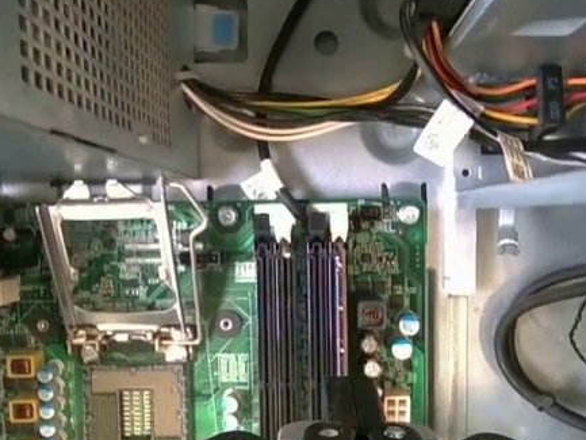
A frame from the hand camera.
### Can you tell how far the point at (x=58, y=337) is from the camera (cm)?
21.9cm.

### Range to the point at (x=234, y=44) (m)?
0.224m.

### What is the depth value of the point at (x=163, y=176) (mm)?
190mm.

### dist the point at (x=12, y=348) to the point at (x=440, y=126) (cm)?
19.0cm.

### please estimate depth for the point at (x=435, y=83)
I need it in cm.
16.7cm.

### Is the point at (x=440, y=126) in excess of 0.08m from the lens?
Yep.

